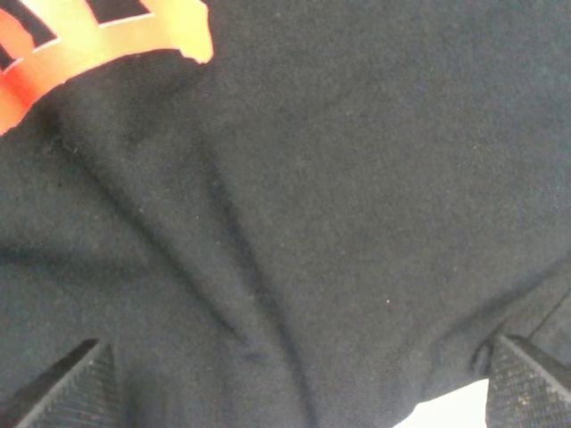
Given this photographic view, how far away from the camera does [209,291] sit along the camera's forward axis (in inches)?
6.01

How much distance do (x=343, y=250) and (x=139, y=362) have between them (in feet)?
0.22

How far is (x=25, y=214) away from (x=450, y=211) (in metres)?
0.12

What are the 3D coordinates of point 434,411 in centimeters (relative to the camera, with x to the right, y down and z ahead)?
(4.7, 6.3, 17.4)

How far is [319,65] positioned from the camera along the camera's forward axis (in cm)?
14.3

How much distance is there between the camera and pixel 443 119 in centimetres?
15.2

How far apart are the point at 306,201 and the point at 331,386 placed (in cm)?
5.9

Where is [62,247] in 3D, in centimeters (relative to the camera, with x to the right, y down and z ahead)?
(-5.9, 0.9, 14.5)

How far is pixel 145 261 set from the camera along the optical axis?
0.15 metres

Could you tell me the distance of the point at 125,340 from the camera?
15.7cm

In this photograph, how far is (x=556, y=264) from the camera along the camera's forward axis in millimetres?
166

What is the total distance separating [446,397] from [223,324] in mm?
76

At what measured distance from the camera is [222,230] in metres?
0.15

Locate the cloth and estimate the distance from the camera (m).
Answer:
(339, 178), 0.155 m

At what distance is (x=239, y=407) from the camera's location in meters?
0.16
